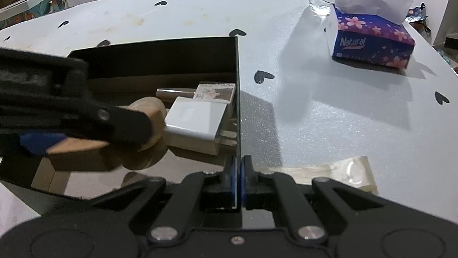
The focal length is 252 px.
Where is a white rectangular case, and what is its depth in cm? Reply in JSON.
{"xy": [194, 125], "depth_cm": 21.0}
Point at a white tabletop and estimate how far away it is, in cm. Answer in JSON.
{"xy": [335, 121], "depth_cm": 24.6}
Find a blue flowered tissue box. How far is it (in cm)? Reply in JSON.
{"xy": [373, 44], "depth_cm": 29.2}
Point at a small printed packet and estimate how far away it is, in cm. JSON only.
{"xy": [216, 95], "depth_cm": 24.7}
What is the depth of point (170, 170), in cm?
20.9
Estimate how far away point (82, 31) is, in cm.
43.0
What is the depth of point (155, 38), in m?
0.38
